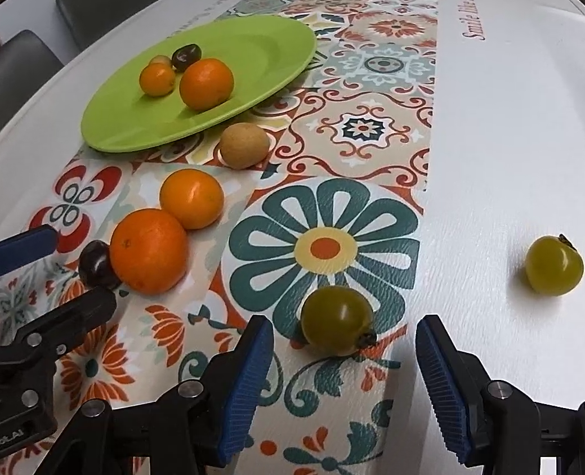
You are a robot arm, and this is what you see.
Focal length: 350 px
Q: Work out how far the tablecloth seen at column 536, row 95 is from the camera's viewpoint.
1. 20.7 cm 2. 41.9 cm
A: 1
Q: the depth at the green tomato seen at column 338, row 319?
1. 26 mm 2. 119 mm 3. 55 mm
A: 2
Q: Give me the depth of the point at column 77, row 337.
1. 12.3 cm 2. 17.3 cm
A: 1
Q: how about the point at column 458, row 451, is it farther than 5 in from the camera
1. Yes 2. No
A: 2
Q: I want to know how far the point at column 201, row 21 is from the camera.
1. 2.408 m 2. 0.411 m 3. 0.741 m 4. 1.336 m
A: 2
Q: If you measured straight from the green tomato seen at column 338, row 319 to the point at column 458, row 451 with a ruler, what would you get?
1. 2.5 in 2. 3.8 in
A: 1
